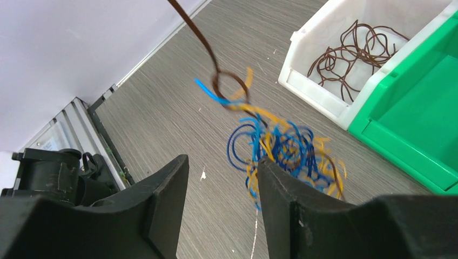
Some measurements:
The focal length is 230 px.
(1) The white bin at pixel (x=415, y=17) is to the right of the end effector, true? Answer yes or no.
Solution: yes
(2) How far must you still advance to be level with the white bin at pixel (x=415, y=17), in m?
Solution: 0.219 m
